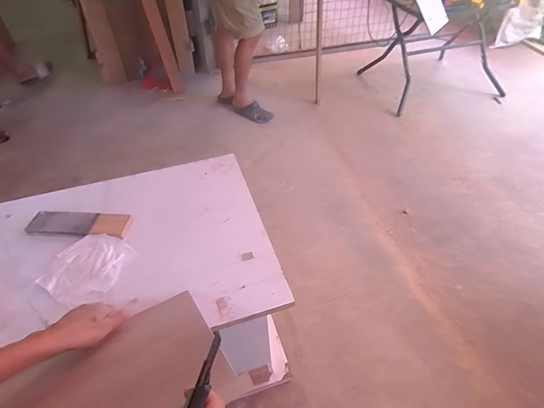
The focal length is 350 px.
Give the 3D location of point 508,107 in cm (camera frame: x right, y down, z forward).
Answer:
(158.0, -64.4, 232.9)

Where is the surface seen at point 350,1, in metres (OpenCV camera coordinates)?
(0.567, -1.455, 2.506)

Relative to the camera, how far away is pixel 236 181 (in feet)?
3.190

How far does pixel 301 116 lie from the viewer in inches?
92.34

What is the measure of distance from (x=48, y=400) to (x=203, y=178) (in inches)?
24.14

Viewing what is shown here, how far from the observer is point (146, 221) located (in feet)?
2.841

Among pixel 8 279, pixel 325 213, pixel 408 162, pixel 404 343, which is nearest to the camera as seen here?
pixel 8 279

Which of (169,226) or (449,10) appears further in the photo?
(449,10)

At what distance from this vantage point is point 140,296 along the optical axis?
2.344 feet

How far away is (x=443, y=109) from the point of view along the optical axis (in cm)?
240.8

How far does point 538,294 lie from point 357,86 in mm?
1724

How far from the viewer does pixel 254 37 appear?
1.851m

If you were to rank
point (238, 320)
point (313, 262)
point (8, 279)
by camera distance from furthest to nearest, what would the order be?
point (313, 262), point (8, 279), point (238, 320)

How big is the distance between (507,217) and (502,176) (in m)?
0.315

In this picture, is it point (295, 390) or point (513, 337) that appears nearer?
point (295, 390)

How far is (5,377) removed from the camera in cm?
46.2

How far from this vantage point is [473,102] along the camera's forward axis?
242.5cm

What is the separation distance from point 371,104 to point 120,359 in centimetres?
225.7

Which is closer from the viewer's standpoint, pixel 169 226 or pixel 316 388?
pixel 169 226

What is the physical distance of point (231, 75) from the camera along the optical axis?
207.2cm

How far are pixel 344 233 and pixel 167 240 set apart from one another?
0.957 meters

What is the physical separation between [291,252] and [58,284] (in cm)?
86.8

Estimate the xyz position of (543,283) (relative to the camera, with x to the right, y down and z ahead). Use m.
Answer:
(1.114, 0.327, 1.428)
